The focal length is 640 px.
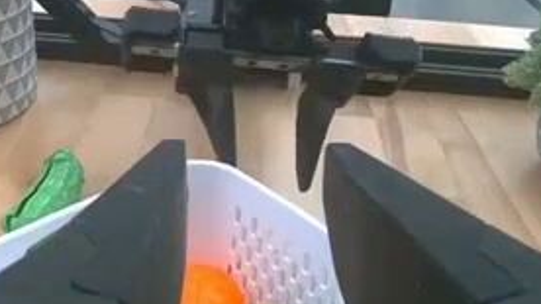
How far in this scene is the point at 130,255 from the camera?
0.220 feet

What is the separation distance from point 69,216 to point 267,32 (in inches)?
6.72

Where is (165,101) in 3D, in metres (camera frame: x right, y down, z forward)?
(-0.094, -0.046, 0.554)

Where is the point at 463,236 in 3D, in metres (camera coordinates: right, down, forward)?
(0.022, 0.009, 0.078)

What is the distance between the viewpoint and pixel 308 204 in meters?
0.452

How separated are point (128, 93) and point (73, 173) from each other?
16.7 cm

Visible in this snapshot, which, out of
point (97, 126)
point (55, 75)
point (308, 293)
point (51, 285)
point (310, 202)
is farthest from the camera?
point (55, 75)

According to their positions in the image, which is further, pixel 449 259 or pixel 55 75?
pixel 55 75

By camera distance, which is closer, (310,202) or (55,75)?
(310,202)

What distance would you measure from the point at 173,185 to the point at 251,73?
523 mm

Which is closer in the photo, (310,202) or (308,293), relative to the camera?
(308,293)

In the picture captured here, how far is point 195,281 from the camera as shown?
12.54 inches

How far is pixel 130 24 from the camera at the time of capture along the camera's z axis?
357mm

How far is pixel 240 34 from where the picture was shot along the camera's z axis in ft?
1.249

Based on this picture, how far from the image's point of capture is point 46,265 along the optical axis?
0.064 m

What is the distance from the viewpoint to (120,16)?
69.3 cm

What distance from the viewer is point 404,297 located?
0.269 feet

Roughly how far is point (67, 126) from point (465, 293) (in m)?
0.475

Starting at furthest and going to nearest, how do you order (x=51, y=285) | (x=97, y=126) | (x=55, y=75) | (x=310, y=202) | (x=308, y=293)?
(x=55, y=75)
(x=97, y=126)
(x=310, y=202)
(x=308, y=293)
(x=51, y=285)

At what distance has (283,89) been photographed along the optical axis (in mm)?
596

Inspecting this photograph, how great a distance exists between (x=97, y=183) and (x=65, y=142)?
62 mm

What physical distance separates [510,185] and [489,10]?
302.7 centimetres

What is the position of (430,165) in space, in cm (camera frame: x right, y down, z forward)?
(12.0, 0.9, 50.9)
